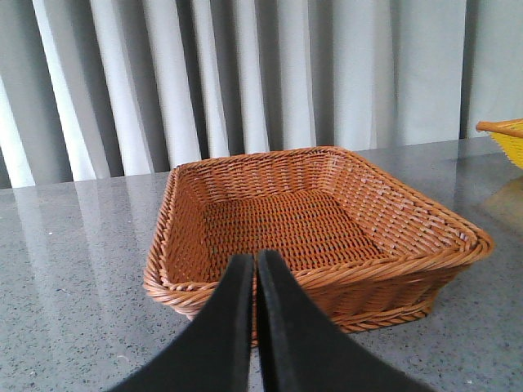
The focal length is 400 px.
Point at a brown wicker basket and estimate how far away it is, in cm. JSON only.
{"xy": [408, 265], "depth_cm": 25.2}
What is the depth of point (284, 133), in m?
0.798
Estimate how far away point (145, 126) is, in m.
0.756
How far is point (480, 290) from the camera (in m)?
0.333
